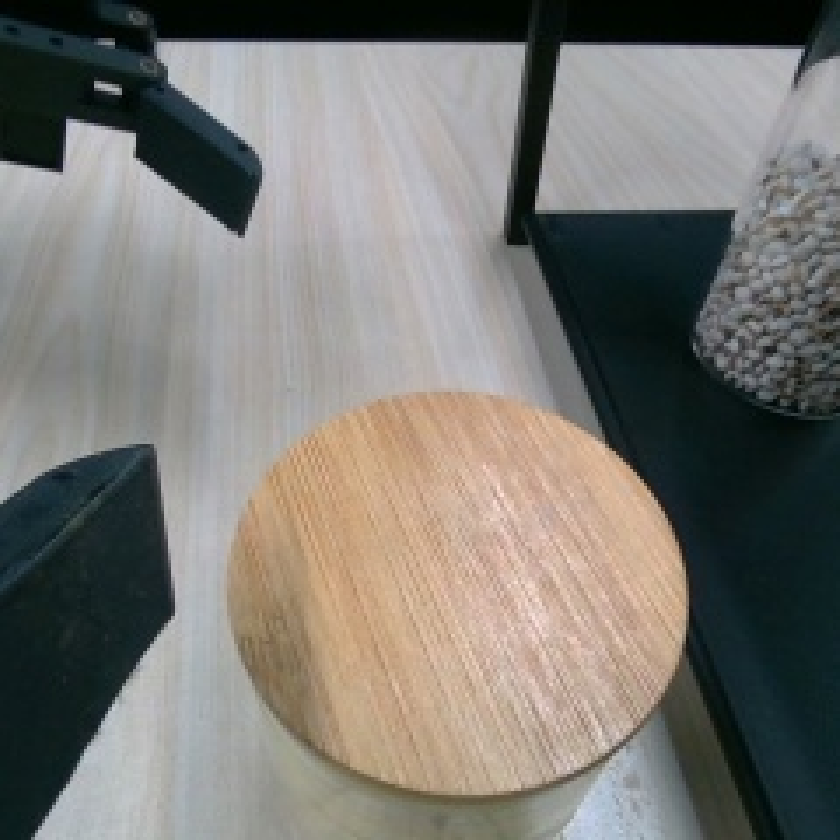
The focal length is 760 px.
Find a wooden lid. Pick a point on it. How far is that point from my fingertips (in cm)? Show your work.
Where the fingertips would meet: at (514, 464), depth ≈ 11.2 cm
Wooden lid: at (460, 582), depth ≈ 14.9 cm
Forward = object depth - fingertip depth = 14.9 - 11.2 = 3.7 cm
Right of the fingertips ≈ -0.8 cm
Down from the fingertips ≈ 2.5 cm
Straight-line distance = sqrt(forward^2 + right^2 + down^2) = sqrt(3.7^2 + (-0.8)^2 + 2.5^2) = 4.5 cm
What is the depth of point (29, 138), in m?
0.27
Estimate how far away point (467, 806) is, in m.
0.12
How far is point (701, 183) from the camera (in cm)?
44.9
